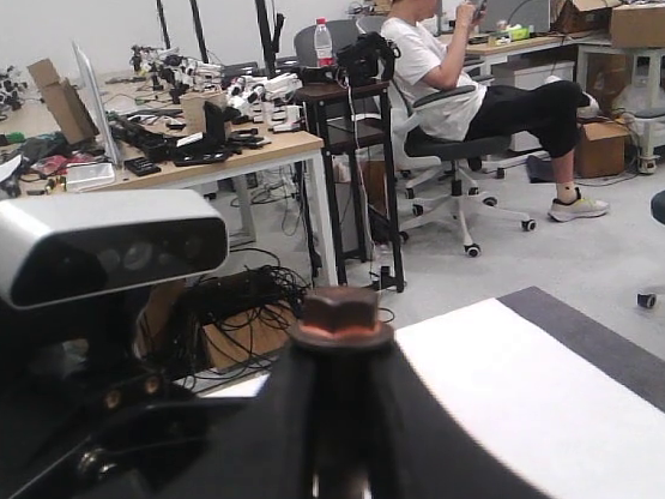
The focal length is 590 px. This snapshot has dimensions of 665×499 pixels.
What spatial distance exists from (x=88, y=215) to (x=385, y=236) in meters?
2.568

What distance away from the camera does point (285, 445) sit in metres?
0.081

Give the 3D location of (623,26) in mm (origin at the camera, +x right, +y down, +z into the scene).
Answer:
(1532, -1170, 3050)

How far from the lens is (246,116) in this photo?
6.711 feet

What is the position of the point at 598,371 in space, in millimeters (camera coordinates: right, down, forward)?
(302, 137, 676)

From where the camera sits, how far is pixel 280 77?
1.956 meters

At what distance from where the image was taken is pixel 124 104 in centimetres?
287.9

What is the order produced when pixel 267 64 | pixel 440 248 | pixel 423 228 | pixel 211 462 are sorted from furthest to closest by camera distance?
pixel 423 228 → pixel 440 248 → pixel 267 64 → pixel 211 462

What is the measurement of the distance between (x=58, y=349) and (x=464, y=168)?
2811 mm

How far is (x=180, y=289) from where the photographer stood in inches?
87.47

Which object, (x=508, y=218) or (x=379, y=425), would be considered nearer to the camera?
(x=379, y=425)

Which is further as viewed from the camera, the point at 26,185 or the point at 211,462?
the point at 26,185

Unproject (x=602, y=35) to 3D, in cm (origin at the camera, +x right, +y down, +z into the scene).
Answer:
(154.8, -122.9, 333.1)

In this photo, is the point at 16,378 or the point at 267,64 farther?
the point at 267,64

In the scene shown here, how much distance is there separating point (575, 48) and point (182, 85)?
7.496ft

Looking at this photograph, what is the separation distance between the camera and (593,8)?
3.282m

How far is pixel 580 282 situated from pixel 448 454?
2.391m

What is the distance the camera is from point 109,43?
3.978 metres

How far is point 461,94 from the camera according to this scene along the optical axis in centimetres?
235.3

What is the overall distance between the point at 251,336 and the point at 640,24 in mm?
2533

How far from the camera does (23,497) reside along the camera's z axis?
155 millimetres

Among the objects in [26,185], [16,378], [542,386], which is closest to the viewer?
[16,378]

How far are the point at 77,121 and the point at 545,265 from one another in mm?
1873
